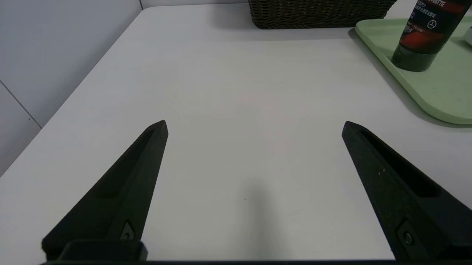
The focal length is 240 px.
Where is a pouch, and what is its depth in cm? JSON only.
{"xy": [424, 35], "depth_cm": 28.7}
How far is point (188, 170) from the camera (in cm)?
21.9
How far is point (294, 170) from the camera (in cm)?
21.4
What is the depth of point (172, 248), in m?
0.170
